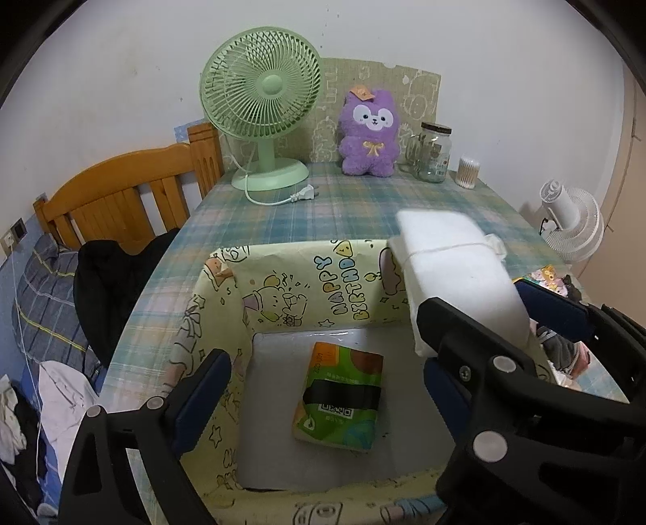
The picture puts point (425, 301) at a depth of nine centimetres.
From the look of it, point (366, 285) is eighteen centimetres from the camera.
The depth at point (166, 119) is forty-four centimetres.
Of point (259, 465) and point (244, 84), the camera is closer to point (259, 465).
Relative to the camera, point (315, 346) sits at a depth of seventeen centimetres.
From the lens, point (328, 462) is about fourteen centimetres away.
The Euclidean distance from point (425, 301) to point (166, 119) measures seventy-two centimetres.
